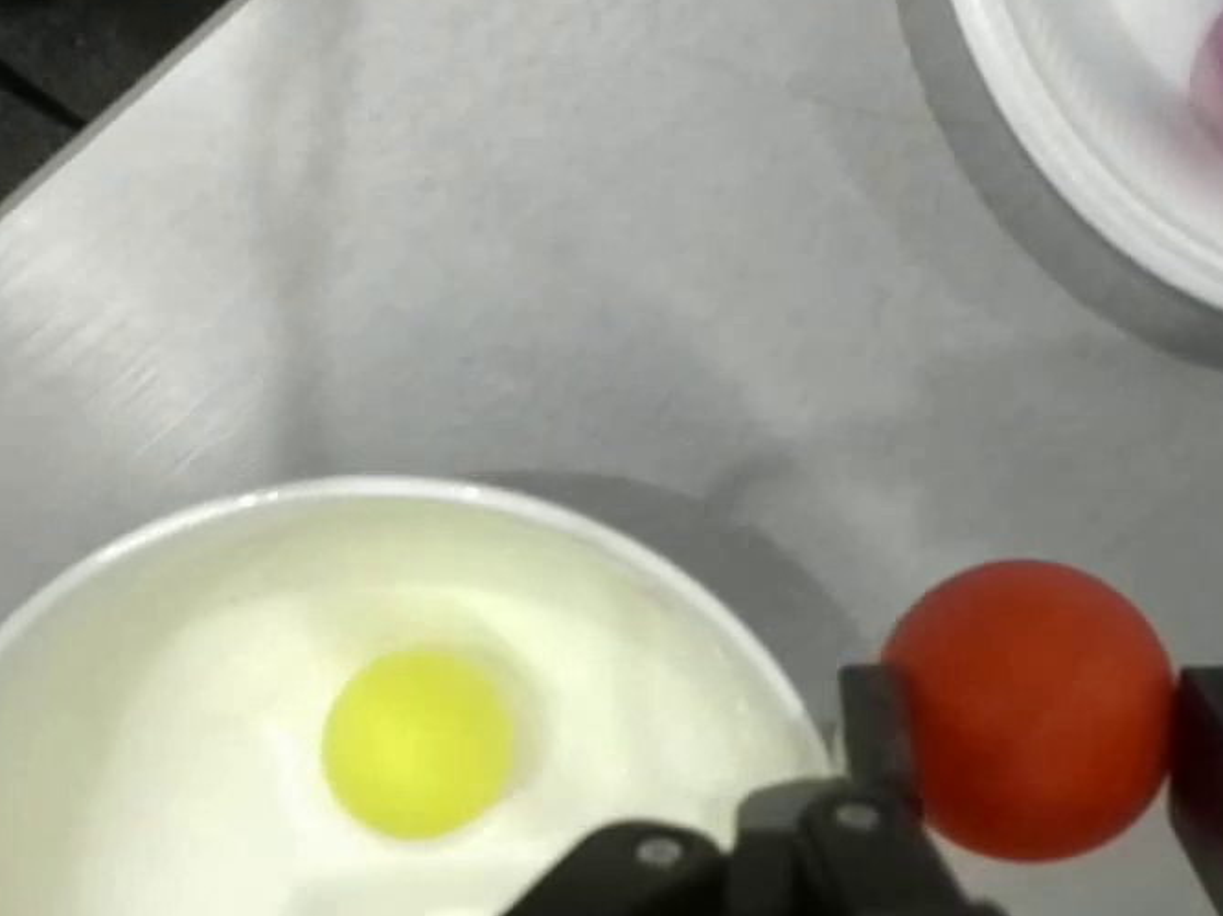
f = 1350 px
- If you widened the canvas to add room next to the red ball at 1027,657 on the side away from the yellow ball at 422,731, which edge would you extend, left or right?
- Right
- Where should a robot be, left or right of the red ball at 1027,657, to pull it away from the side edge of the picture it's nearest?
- Left
